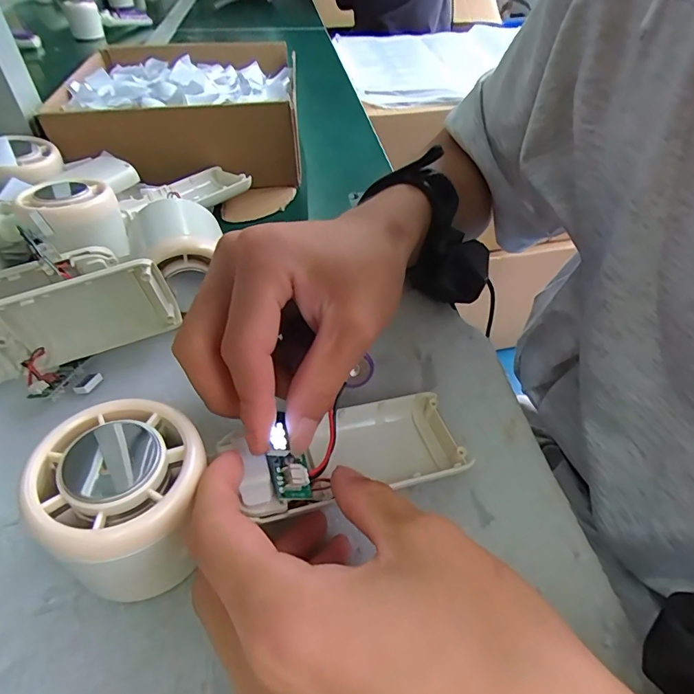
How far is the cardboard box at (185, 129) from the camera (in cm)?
43.9
